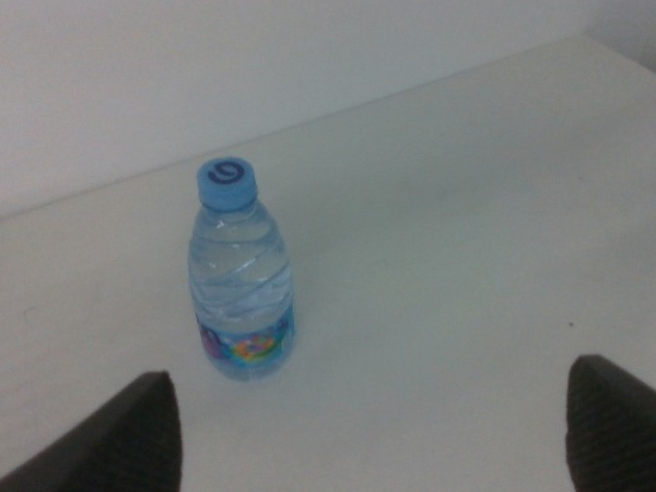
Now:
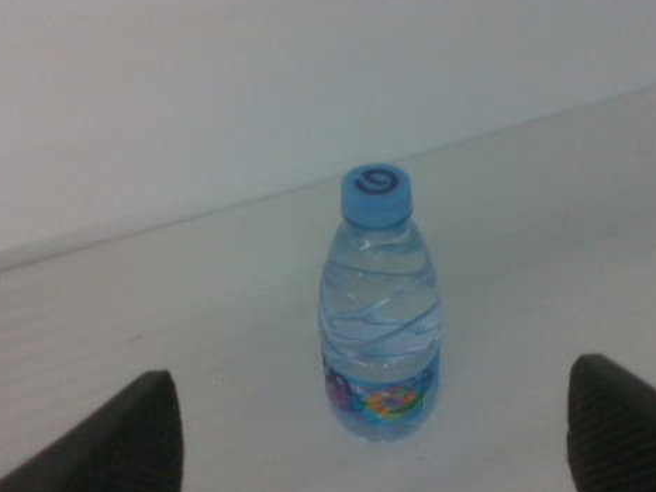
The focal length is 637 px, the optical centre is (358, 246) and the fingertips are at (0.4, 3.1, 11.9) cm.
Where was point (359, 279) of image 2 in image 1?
[218, 251]
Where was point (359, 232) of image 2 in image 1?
[215, 214]
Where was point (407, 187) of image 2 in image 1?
[252, 175]
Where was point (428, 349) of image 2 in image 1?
[281, 303]
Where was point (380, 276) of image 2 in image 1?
[236, 247]
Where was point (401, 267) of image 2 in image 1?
[253, 237]
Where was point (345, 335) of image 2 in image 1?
[212, 297]
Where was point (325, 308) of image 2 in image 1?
[193, 276]
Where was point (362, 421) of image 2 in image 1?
[233, 365]
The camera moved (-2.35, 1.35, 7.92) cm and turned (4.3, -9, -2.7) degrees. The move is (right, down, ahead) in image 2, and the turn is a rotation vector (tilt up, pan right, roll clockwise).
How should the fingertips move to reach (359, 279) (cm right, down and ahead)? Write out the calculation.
Match in image 1: (218, 251)
Lens distortion: small
Without the rotation = (218, 251) rotated by (-4.3, 9, 2.7) degrees = (319, 294)
Shift in x = 319 - 359 = -40 px
Pixels from centre = 319 - 358 = -39 px
Depth = (focal length * move right - pixels from centre * move ahead) / shift = (637 * (-2.35) - (-39) * 7.92) / (-40) = (-1496.95 - (-308.88)) / (-40) = -1188.07 / (-40) = 29.7 cm
Right of the camera = (x - centre x) * depth / focal length = (359 - 358) * 29.7 / 637 = 0.0 cm
Down from the camera = (y - centre y) * depth / focal length = (279 - 246) * 29.7 / 637 = 1.5 cm
Offset = (right, down, depth) - fingertips = (0.0, 1.5, 29.7) - (0.4, 3.1, 11.9) = (-0.4, -1.6, 17.8) cm
Would the fingertips close on that exact spot? no
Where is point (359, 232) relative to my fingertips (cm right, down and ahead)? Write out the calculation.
Match in image 1: (215, 214)
Lens distortion: small
Without the rotation = (215, 214) rotated by (-4.3, 9, 2.7) degrees = (318, 258)
Shift in x = 318 - 359 = -41 px
Pixels from centre = 318 - 358 = -40 px
Depth = (focal length * move right - pixels from centre * move ahead) / shift = (637 * (-2.35) - (-40) * 7.92) / (-41) = (-1496.95 - (-316.8)) / (-41) = -1180.15 / (-41) = 28.8 cm
Right of the camera = (x - centre x) * depth / focal length = (359 - 358) * 28.8 / 637 = 0.0 cm
Down from the camera = (y - centre y) * depth / focal length = (232 - 246) * 28.8 / 637 = -0.6 cm
Offset = (right, down, depth) - fingertips = (0.0, -0.6, 28.8) - (0.4, 3.1, 11.9) = (-0.4, -3.7, 16.9) cm
Would the fingertips close on that exact spot? no
